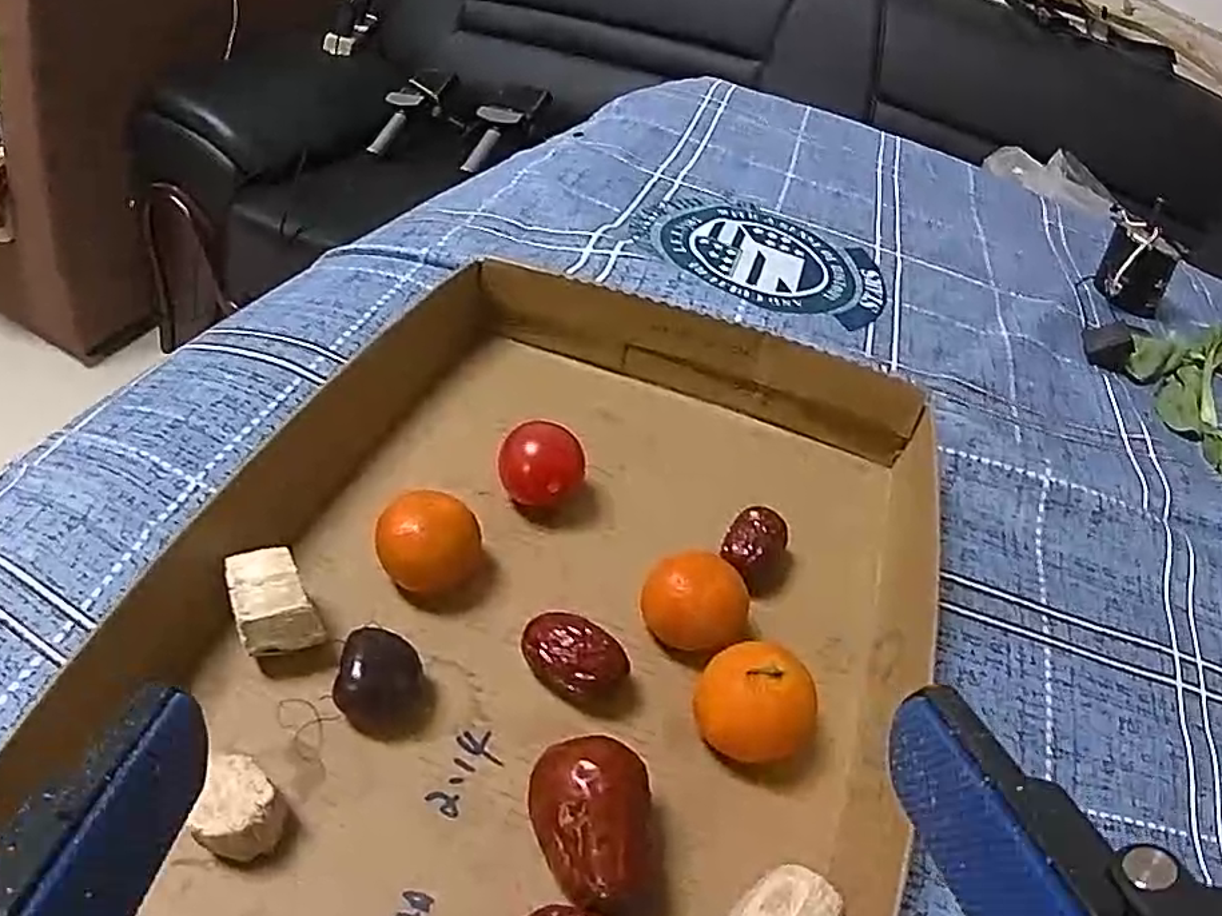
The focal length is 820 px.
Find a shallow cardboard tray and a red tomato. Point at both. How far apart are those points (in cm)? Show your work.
Shallow cardboard tray: pixel (903, 569), depth ~ 26.7 cm
Red tomato: pixel (540, 465), depth ~ 27.5 cm
Offset across the image ~ 13.2 cm
Depth offset = 27.5 - 26.7 = 0.8 cm
Straight-line distance = sqrt(offset across the image**2 + depth offset**2) = sqrt(13.2**2 + 0.8**2) = 13.2 cm
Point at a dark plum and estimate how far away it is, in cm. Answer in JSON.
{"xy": [375, 682], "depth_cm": 21.2}
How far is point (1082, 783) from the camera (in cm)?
22.1
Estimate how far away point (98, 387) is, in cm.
148.2
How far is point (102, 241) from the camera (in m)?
1.386
